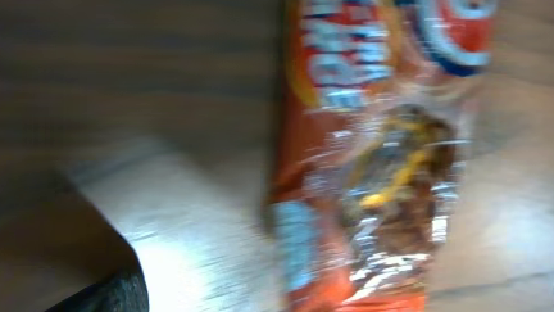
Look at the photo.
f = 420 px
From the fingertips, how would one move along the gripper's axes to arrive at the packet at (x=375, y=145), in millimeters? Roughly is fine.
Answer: right 8, up 31, forward 16
